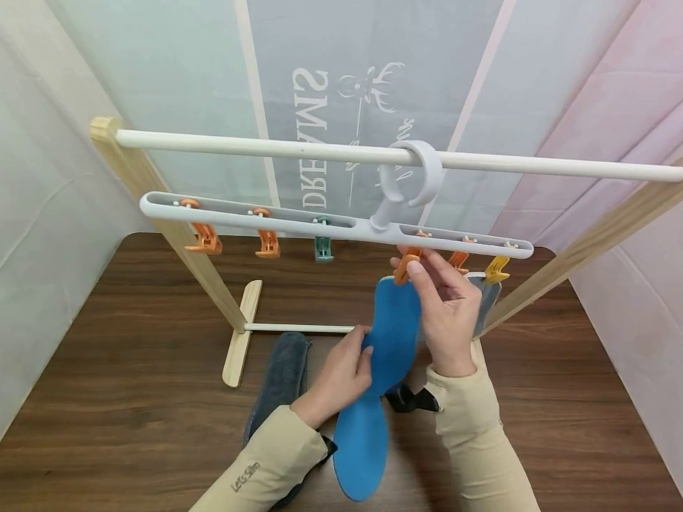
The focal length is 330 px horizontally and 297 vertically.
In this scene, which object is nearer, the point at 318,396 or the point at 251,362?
the point at 318,396

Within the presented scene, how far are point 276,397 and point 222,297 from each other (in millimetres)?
203

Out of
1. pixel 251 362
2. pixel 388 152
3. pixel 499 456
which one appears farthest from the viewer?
pixel 251 362

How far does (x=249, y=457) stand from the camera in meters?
0.352

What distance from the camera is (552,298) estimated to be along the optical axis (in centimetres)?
69.7

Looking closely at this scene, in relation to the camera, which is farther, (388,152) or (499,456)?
(499,456)

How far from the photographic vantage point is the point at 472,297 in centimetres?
31.7

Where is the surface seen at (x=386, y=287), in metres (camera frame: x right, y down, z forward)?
(0.053, 0.041, 0.379)

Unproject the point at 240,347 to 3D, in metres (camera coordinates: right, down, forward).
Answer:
(-0.175, 0.178, 0.581)

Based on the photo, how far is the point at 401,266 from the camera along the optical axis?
0.345 m

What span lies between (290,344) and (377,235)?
1.199 ft

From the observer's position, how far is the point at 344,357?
403mm

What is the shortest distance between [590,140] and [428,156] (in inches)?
19.14

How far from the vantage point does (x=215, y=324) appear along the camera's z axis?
62.4 cm

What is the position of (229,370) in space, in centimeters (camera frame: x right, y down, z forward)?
(-18.4, 21.1, 55.1)

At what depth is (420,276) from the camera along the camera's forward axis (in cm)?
31.9

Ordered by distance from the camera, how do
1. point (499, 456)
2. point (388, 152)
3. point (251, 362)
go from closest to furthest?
point (388, 152)
point (499, 456)
point (251, 362)

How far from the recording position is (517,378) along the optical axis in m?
0.566

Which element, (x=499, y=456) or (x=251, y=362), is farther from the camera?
(x=251, y=362)

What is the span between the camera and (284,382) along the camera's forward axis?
1.766 ft

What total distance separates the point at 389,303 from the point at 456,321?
0.095 metres

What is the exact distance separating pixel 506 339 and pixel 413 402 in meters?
0.360

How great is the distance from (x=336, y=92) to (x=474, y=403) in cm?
46.4
